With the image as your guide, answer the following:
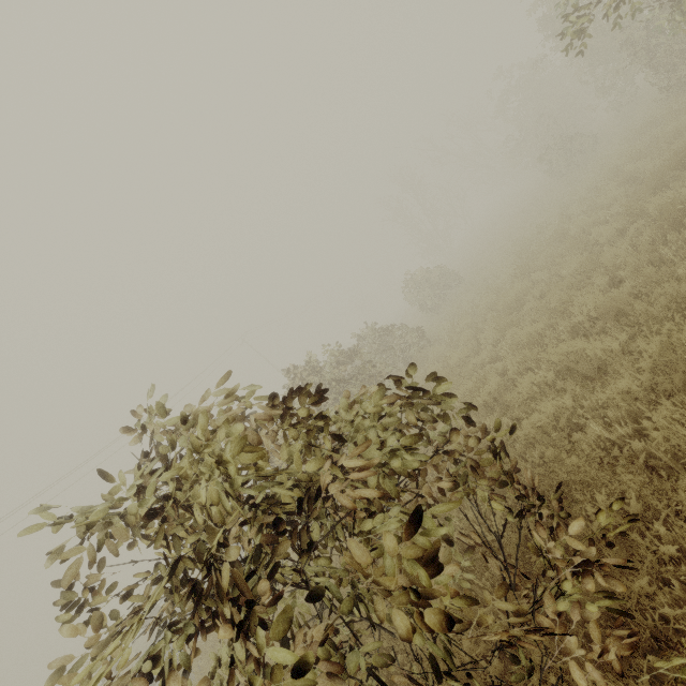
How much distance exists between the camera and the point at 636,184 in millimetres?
8656

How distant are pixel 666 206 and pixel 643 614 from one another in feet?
20.1

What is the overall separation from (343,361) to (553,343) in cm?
651

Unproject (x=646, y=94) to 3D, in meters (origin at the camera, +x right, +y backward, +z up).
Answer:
(14.14, -15.96, 11.55)

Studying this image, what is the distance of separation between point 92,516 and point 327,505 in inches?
52.5

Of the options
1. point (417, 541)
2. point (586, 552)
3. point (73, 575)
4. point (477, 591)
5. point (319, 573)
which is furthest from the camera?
point (477, 591)

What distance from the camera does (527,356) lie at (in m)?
6.53

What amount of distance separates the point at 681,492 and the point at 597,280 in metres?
4.87

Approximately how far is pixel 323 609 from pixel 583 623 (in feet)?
6.86

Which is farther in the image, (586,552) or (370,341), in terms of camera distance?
(370,341)

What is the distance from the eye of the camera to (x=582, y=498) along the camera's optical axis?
10.3 feet

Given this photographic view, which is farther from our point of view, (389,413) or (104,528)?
(389,413)

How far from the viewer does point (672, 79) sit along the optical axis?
417 inches

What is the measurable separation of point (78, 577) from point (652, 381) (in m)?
5.55

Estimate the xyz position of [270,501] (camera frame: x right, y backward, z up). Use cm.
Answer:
(-48, -225, -104)

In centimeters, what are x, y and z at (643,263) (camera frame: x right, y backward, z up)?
(484, -552, 129)

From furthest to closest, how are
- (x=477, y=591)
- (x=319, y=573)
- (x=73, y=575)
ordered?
(x=477, y=591), (x=319, y=573), (x=73, y=575)

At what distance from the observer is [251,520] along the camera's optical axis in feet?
7.36

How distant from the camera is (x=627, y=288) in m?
5.28

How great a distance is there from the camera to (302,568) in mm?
2133

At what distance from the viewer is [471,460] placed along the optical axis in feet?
9.48

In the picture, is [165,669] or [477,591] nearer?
[165,669]

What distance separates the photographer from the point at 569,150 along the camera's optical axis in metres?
16.2
